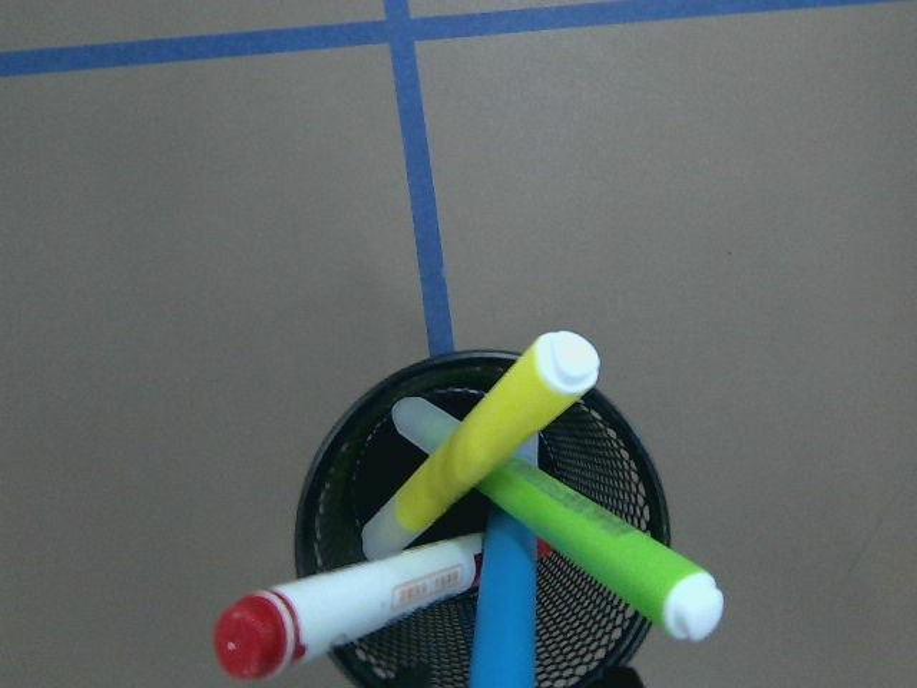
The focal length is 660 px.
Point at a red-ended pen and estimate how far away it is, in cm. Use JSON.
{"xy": [288, 624], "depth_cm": 11.8}
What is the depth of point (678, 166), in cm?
27.3
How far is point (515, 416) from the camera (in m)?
0.139
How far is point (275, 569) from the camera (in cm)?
24.3
